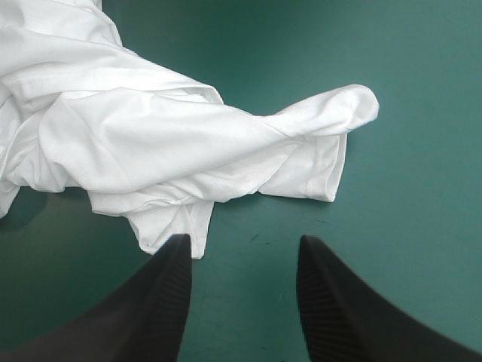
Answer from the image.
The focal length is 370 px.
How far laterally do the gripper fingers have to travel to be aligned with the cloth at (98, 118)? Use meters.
Roughly 0.132 meters left for the cloth at (98, 118).

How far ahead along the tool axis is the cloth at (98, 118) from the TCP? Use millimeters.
Something like 233 millimeters.

